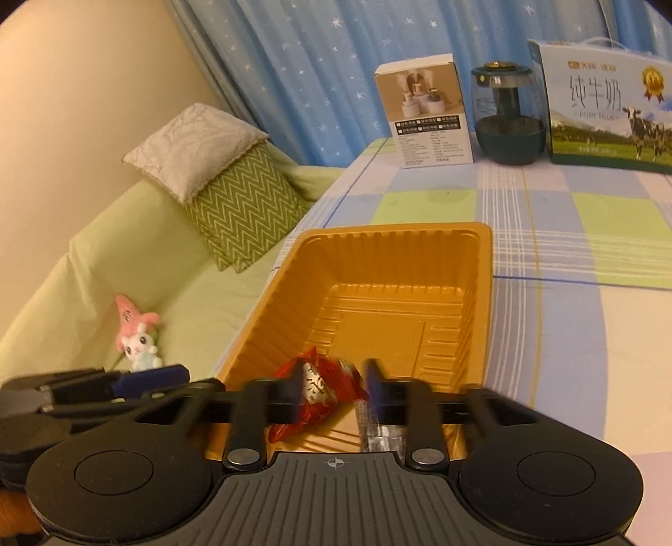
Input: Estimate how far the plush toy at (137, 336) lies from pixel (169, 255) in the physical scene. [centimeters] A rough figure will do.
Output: 34 centimeters
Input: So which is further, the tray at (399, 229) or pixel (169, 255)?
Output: pixel (169, 255)
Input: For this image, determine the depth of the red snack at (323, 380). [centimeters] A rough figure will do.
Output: 14 centimeters
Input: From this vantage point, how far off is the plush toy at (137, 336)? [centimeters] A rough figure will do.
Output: 96 centimeters
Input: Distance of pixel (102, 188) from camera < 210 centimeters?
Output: yes
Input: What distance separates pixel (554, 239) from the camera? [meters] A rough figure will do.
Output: 0.30 meters
